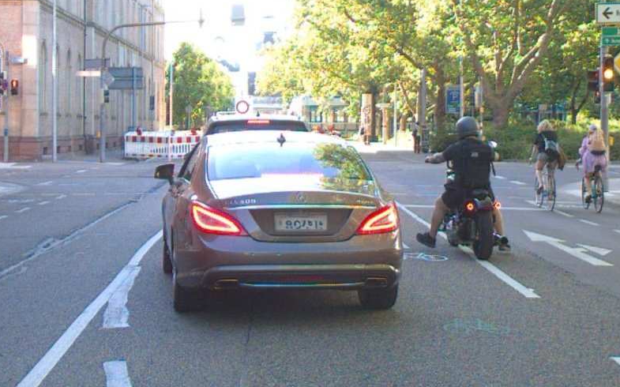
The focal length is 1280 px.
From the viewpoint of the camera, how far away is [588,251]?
52.9 ft

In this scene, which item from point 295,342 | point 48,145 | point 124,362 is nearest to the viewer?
point 124,362

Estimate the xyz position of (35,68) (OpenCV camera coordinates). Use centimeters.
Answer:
(-1038, -449, 4785)

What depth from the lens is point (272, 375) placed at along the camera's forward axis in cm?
787

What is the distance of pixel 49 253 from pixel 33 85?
33558 mm

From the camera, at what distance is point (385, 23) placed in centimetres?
6978

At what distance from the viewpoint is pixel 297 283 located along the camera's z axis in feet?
31.5

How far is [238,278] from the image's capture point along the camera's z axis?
31.5 ft

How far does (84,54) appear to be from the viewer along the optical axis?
59.8 m

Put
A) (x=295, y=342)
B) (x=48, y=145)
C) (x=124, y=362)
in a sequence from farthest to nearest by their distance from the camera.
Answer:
(x=48, y=145)
(x=295, y=342)
(x=124, y=362)

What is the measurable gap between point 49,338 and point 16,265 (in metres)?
5.19

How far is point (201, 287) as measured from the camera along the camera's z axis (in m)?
10.1

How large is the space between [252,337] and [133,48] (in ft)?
227

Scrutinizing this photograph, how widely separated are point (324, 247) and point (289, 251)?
283 mm

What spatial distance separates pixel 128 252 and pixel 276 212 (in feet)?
20.9

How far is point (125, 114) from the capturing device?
7334 centimetres

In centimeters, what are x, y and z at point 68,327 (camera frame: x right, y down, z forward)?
(-186, 98, 985)

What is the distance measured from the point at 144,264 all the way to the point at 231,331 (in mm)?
4732

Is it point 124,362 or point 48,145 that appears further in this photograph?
point 48,145

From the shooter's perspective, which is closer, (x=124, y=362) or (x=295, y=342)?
(x=124, y=362)

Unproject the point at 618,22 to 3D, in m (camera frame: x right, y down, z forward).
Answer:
(7.41, -3.91, 30.53)

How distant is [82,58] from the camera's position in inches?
2334
